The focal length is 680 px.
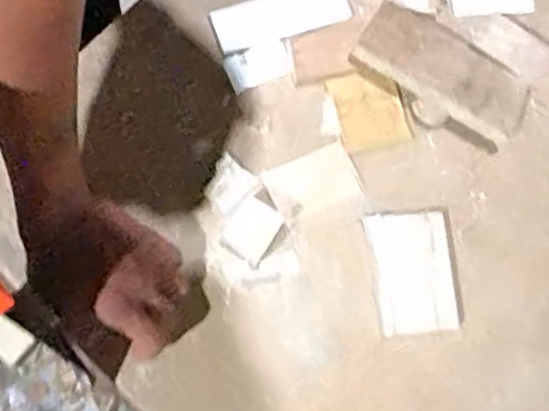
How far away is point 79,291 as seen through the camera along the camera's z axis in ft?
1.70

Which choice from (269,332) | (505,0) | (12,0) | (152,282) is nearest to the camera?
(12,0)

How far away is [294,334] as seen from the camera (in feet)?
1.83

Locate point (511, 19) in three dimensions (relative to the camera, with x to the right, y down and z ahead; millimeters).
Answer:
(215, -170, 626)

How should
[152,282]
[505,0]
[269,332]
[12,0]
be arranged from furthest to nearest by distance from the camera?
[505,0], [269,332], [152,282], [12,0]

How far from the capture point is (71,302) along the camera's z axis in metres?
0.52

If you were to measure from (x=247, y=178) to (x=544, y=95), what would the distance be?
0.893 ft

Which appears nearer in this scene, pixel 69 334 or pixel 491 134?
pixel 69 334

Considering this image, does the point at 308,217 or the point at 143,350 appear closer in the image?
the point at 143,350

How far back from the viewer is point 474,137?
0.60m

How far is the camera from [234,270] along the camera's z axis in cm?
56.6

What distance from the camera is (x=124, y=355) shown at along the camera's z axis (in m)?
0.54

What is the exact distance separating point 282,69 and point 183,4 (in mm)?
109

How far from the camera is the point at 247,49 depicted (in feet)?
1.97

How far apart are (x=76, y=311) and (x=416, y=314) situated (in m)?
0.27

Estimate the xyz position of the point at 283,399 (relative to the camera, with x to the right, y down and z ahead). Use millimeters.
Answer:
(7, 153, 545)

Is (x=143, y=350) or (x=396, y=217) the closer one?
(x=143, y=350)

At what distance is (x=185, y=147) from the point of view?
1.952 ft

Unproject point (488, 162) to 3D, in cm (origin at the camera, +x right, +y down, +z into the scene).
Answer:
(18.6, -3.8, 60.1)

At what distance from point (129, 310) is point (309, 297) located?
152 mm

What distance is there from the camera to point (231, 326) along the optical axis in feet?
1.84

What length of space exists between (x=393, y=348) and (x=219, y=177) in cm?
20.1

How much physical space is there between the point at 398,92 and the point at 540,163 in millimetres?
136
